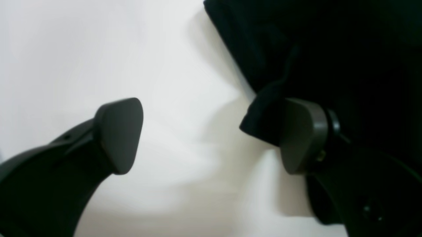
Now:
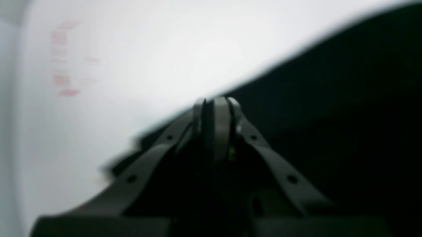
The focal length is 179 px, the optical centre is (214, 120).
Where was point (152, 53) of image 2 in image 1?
out of view
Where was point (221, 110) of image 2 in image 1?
moved
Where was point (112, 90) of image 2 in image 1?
out of view
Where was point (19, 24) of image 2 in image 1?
out of view
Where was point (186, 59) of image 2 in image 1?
out of view
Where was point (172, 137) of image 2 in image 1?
on the gripper
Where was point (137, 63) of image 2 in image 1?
out of view
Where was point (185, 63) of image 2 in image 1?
out of view
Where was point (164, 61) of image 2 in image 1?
out of view
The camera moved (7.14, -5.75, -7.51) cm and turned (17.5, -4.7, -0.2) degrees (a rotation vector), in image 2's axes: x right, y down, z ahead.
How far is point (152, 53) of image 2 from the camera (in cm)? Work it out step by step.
Same point in image 1: out of view, so can't triangulate
Depth by eye ≈ 24.8 cm
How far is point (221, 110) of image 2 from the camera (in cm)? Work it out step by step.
Same point in image 1: it moved, so can't triangulate
Depth by eye ≈ 9.9 cm
